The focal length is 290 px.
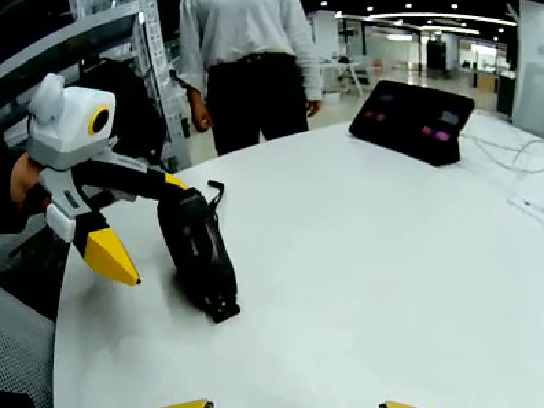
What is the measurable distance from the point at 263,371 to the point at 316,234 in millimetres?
160

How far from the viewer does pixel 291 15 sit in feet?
2.768

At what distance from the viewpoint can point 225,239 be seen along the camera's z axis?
1.066 feet

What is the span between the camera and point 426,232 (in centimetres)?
26.9

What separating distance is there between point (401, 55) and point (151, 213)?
5.748 metres

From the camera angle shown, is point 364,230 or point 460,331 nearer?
point 460,331

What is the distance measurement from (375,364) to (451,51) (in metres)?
6.141

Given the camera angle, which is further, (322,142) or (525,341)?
(322,142)

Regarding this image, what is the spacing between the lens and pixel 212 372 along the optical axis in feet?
0.594

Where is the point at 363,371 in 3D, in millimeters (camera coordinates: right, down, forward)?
(59, 108, 160)

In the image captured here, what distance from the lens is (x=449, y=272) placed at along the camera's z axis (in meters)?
0.217

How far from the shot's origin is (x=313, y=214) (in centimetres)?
33.4

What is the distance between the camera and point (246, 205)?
38.2cm

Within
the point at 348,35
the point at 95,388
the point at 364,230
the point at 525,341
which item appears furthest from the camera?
the point at 348,35

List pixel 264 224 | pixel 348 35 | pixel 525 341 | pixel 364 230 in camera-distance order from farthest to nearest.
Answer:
pixel 348 35 > pixel 264 224 > pixel 364 230 > pixel 525 341

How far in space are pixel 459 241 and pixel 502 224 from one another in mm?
75

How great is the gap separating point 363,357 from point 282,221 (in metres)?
0.189

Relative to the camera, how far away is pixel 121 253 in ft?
0.583

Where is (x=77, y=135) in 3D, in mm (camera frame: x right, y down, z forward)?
(-152, -62, 190)

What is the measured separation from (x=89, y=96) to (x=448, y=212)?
1.224 ft

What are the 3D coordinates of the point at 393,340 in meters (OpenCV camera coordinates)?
(0.086, 0.094, 0.176)

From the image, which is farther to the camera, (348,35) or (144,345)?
(348,35)

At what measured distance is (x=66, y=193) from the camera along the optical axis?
0.189 metres
